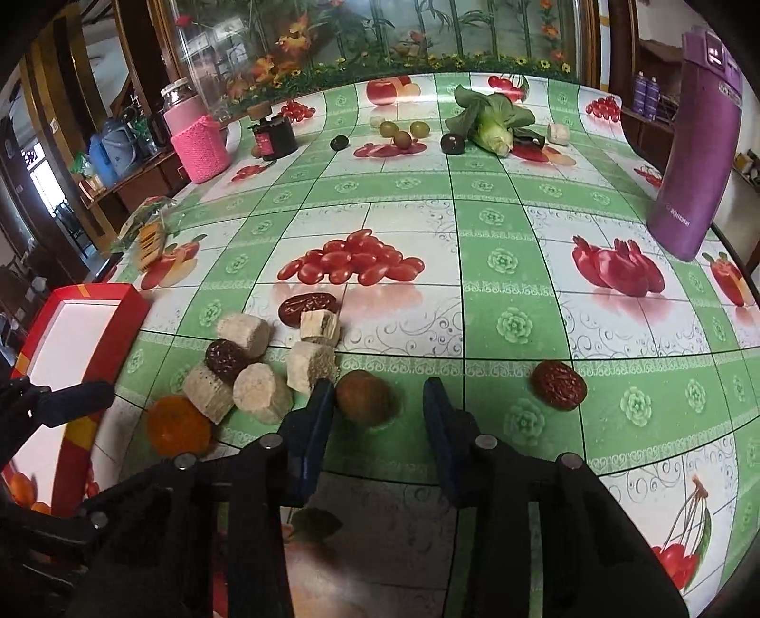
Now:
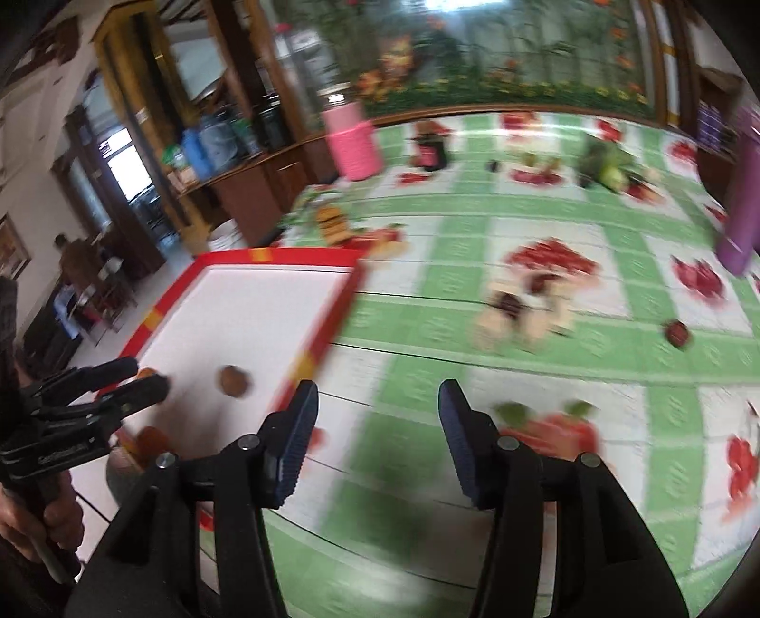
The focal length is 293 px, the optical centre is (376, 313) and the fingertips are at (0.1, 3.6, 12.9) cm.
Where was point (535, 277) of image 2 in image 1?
[293, 303]
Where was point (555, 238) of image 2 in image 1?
[367, 230]
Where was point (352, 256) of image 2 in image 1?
[130, 291]
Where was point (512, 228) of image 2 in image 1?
[316, 223]
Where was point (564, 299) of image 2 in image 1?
[310, 343]
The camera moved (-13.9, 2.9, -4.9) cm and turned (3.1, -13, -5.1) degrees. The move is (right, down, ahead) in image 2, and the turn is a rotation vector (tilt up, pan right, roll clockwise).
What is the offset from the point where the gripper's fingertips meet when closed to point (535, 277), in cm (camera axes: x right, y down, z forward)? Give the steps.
Match in image 1: (293, 303)
Lens distortion: too large to triangulate
Depth: about 21.2 cm
Right of the camera: about 12.9 cm
Down from the camera: about -2.9 cm
From the fingertips = (right, down, depth) - fingertips = (12.9, -2.9, 21.2) - (0.1, 3.6, 12.9) = (12.8, -6.5, 8.3) cm
Would closing now pinch that exact spot? no
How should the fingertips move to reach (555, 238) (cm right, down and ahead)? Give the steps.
Match in image 1: (367, 230)
Lens distortion: too large to triangulate
Depth: about 25.4 cm
Right of the camera: about 18.4 cm
Down from the camera: about -7.7 cm
From the fingertips = (right, down, depth) - fingertips = (18.4, -7.7, 25.4) - (0.1, 3.6, 12.9) = (18.3, -11.3, 12.5) cm
Would closing now pinch that exact spot? no
